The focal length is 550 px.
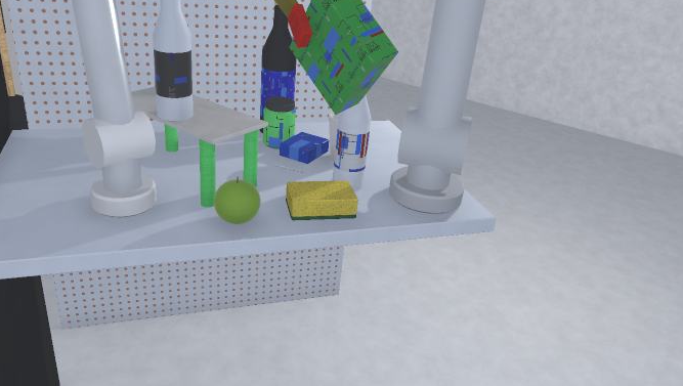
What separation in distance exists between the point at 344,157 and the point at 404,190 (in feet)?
0.414

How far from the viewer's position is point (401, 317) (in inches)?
74.28

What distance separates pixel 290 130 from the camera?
1175mm

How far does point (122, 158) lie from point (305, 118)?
811 mm

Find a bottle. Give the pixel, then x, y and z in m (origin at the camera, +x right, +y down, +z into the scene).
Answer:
(172, 54), at (-0.270, -0.221, 0.875)

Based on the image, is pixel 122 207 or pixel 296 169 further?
pixel 296 169

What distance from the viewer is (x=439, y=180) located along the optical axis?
99.5 cm

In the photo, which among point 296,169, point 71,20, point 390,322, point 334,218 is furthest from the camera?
point 390,322

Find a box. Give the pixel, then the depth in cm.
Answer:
[343,46], 44.8 cm

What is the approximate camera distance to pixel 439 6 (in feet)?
2.924

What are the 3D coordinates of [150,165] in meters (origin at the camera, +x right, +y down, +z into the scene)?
(-0.370, -0.053, 1.061)

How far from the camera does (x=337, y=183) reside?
98.1 cm

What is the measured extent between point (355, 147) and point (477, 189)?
1959 mm

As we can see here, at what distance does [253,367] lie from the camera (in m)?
1.625

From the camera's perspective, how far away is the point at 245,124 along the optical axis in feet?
3.090

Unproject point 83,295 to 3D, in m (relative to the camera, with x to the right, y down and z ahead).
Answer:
(-0.775, 0.307, 1.653)

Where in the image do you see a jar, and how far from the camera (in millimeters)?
[279,121], 1153 millimeters

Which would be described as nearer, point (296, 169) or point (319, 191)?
point (319, 191)

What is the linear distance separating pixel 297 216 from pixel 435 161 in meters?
0.259

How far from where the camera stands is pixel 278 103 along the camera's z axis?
114.8 cm
